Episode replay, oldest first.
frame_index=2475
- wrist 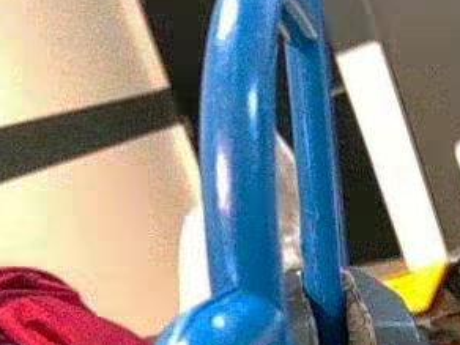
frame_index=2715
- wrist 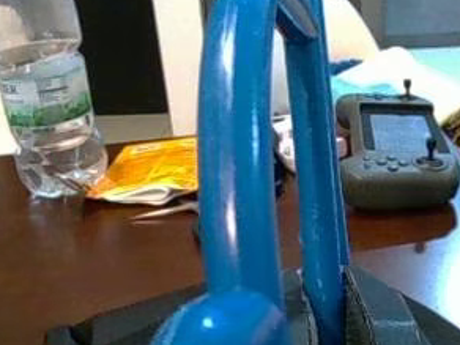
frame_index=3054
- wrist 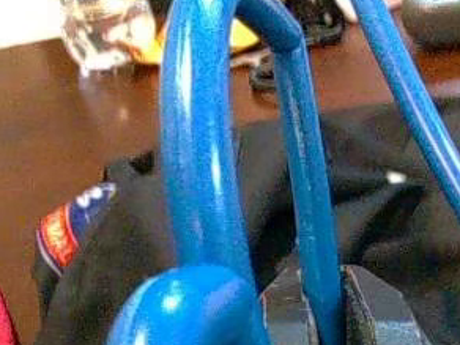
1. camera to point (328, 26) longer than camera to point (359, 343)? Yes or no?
Yes
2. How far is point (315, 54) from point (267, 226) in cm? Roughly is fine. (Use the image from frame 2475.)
5 centimeters
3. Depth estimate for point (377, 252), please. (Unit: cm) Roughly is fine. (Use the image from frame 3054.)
20 centimeters
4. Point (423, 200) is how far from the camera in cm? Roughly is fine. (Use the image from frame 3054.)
23 centimeters
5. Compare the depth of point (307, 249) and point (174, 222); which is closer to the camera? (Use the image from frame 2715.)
Point (307, 249)
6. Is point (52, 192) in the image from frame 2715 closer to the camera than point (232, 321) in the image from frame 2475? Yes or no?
No
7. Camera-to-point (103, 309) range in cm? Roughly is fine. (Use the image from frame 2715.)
43 centimeters
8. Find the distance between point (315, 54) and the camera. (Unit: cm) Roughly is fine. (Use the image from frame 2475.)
11 centimeters
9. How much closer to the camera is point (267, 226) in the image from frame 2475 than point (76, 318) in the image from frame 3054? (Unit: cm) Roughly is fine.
15 centimeters
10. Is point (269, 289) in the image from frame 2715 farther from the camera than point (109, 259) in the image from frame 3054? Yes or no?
No
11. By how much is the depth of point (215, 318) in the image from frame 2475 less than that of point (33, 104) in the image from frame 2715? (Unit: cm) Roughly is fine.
50 centimeters
